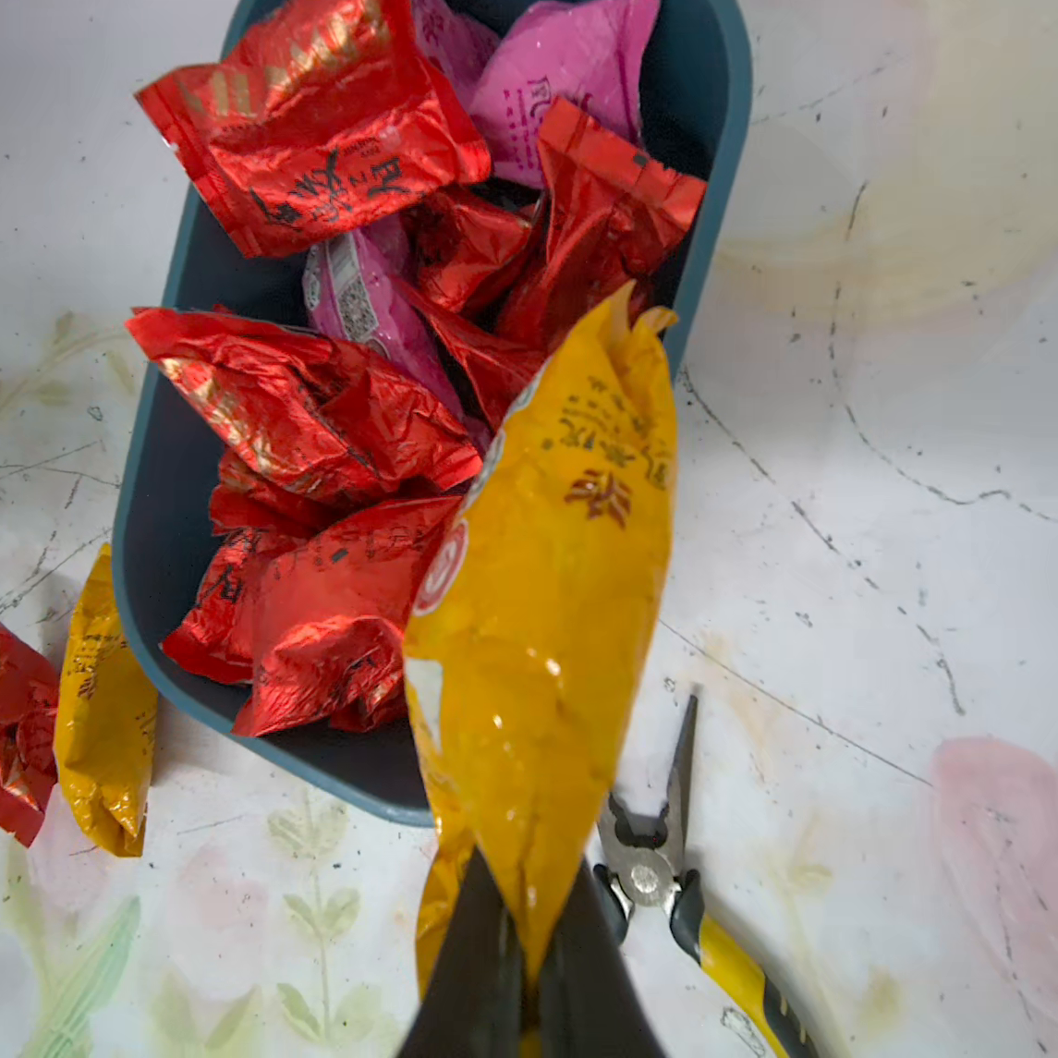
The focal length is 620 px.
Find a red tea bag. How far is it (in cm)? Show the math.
Pixel: (315, 131)
Edge pixels: (191, 178), (435, 64)
Span in the image = √((435 - 191)² + (178 - 64)²) = 269 px
Real span ≈ 8.3 cm
Depth = focal length × real span / span in the image = 620 × 8.3 / 269 = 19.1 cm
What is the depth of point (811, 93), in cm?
21.6
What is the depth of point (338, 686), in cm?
19.1
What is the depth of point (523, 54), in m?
0.187
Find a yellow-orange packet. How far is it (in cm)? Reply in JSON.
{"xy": [105, 724], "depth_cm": 24.1}
